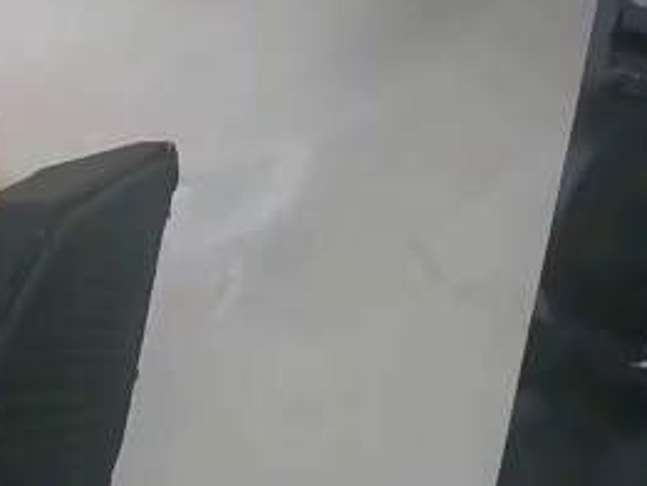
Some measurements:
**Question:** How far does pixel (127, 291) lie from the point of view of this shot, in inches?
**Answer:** 3.5

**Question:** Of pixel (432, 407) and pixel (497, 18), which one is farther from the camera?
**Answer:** pixel (497, 18)

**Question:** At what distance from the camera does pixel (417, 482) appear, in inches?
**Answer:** 10.9

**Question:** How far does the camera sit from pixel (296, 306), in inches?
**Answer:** 11.7

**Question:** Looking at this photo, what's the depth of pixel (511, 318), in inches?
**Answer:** 11.4

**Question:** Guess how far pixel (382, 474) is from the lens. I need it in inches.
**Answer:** 11.0

